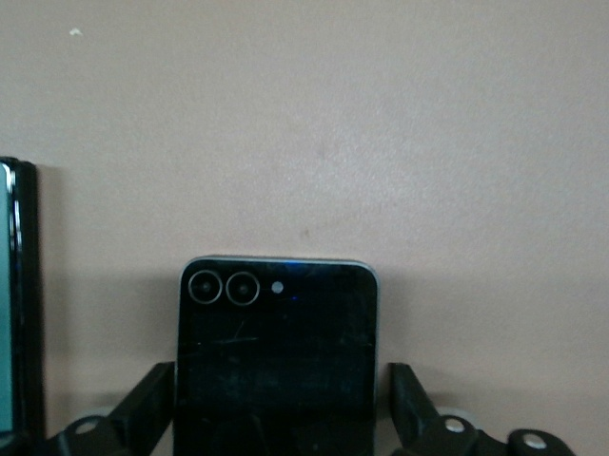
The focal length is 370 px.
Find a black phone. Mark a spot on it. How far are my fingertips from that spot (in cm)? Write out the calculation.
Where the fingertips would meet: at (284, 371), depth ≈ 16.4 cm
Black phone: at (276, 366), depth ≈ 13.0 cm
Ahead = object depth - fingertip depth = 13.0 - 16.4 = -3.4 cm
Right of the fingertips ≈ -0.1 cm
Down from the fingertips ≈ -1.5 cm
Total distance = sqrt(ahead^2 + right^2 + down^2) = sqrt((-3.4)^2 + (-0.1)^2 + (-1.5)^2) = 3.7 cm
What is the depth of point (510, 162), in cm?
14.7
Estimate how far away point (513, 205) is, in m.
0.15
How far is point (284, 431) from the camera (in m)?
0.13
